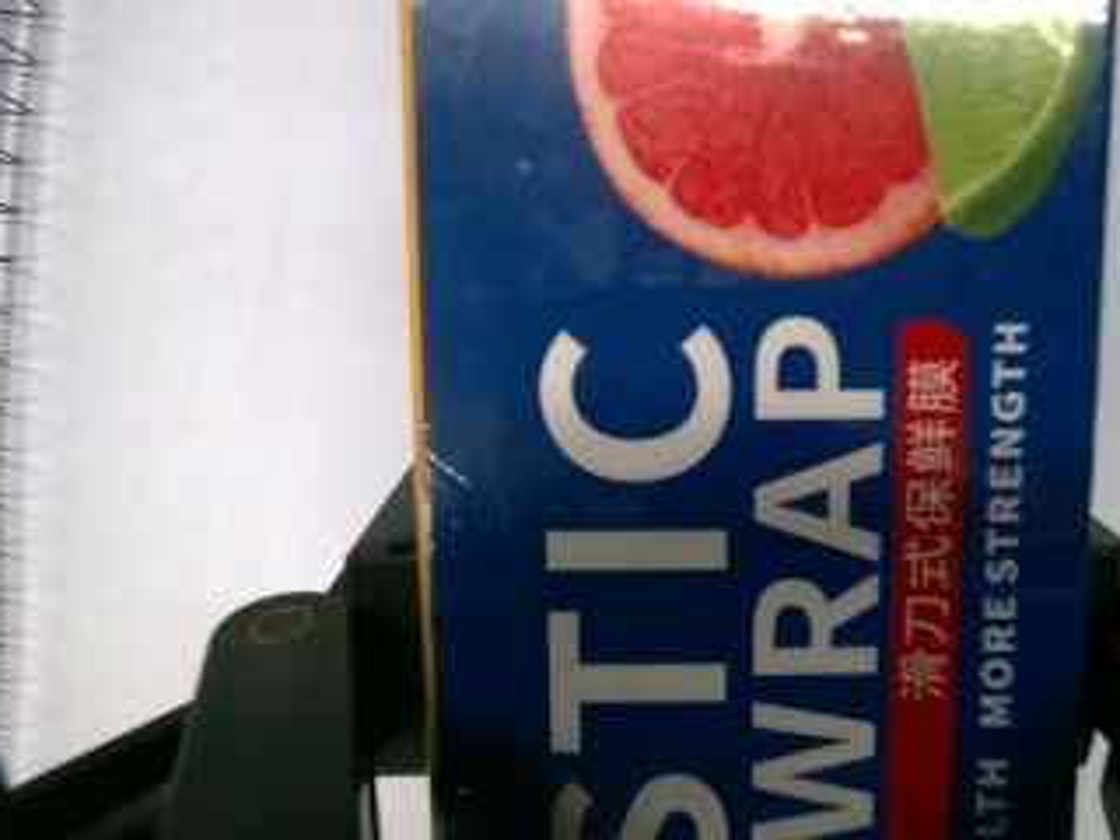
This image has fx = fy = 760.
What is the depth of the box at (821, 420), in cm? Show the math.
Actual span ~ 4.6 cm
Edge pixels: (418, 420), (1093, 420)
Apparent span = 1093 - 418 = 675 px
Depth = focal length * actual span / apparent span = 760 * 4.6 / 675 = 5.2 cm
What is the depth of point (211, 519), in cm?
20.6
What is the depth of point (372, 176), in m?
0.200
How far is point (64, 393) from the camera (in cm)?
20.8
